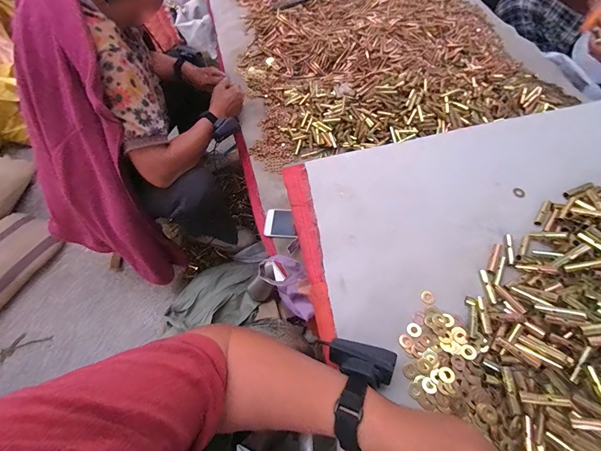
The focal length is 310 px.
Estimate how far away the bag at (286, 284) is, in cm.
55.1
